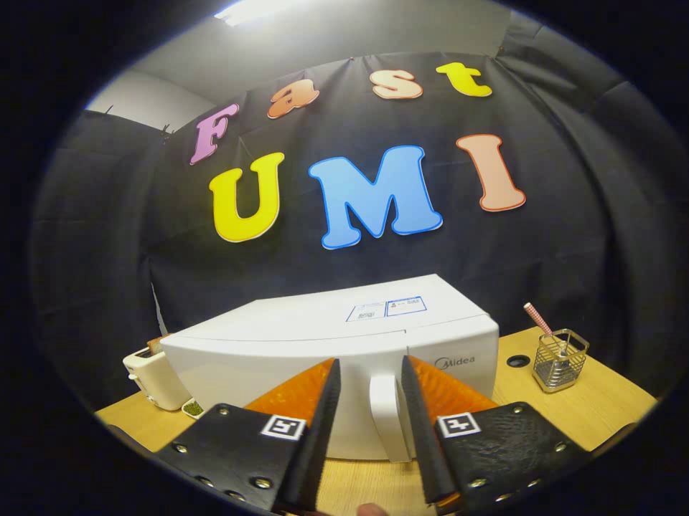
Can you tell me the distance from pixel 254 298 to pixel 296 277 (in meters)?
0.177

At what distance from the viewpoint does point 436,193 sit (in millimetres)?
566

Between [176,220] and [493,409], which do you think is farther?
[176,220]

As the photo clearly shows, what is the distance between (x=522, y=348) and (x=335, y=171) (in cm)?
73.2

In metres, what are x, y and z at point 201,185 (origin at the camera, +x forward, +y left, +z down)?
(0.764, 0.574, -0.327)

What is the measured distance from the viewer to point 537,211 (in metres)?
0.474

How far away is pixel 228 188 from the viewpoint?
2.404 ft

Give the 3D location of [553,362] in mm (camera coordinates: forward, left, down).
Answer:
(218, -321, 189)

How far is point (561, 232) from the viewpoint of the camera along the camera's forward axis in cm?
43.9

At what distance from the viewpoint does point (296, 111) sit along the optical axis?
0.686 metres

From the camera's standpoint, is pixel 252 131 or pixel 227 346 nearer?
pixel 227 346

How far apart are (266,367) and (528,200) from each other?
716mm

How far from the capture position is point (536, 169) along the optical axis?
0.464 meters

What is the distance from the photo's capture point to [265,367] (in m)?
0.179

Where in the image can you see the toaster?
[147, 376]

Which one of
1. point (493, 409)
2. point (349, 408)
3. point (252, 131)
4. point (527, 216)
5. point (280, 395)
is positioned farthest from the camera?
point (252, 131)

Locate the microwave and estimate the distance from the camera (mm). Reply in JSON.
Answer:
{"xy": [336, 345], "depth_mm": 175}

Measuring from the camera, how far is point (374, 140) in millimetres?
611

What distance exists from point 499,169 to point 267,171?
708 millimetres

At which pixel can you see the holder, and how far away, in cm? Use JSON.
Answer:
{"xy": [558, 362], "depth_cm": 21.1}

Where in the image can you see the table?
(596, 400)

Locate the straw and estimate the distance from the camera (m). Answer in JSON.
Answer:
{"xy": [537, 318], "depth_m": 0.281}
